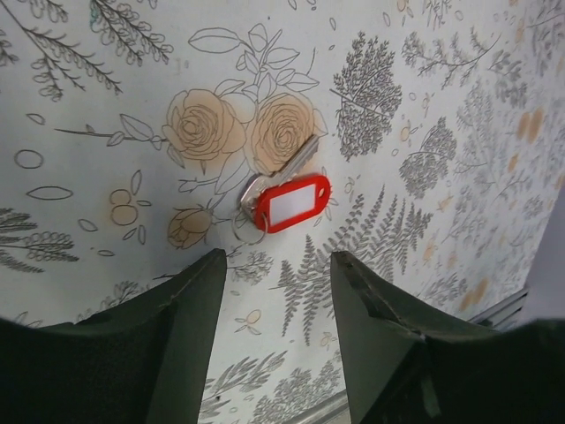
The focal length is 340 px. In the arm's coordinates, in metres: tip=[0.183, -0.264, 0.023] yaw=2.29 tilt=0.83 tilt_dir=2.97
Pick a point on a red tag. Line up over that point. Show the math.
Red tag: at (285, 205)
Where the gripper would land: (252, 245)
Gap right in the picture ≈ 0.018 m
Gap up in the picture ≈ 0.016 m
Picture right, in the arm's axes = (cos(yaw), sin(yaw)) = (cos(2.29), sin(2.29)) = (-0.659, 0.752)
Picture up, in the arm's axes = (-sin(yaw), cos(yaw)) = (-0.752, -0.659)
Move = gap right * picture right + gap up * picture up = 0.018 * (-0.659, 0.752) + 0.016 * (-0.752, -0.659) = (-0.024, 0.003) m
New position = tip + move = (0.183, -0.264) + (-0.024, 0.003) = (0.159, -0.261) m
Distance to move = sqrt((-0.024)^2 + 0.003^2) = 0.024 m
Lined up to begin with (within 0.02 m)? 0.024 >= 0.02, so no
